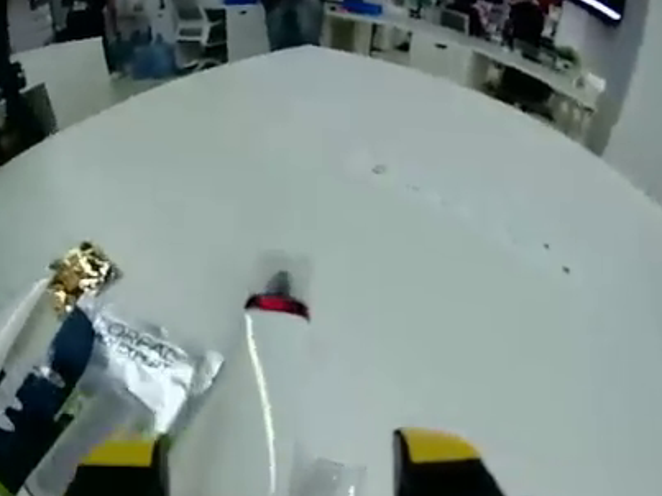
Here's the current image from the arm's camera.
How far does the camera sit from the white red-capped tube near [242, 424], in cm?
13.5 centimetres

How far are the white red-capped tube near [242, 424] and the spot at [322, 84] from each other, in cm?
59.4 centimetres

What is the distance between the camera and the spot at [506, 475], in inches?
6.1 inches

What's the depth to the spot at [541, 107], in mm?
2256 millimetres

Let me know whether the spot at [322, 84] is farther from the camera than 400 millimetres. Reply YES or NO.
YES

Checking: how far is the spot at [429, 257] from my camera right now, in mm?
279 millimetres

